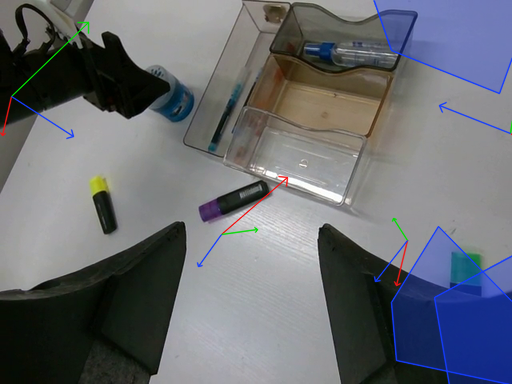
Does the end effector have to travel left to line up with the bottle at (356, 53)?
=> no
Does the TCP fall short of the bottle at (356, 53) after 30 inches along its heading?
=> no
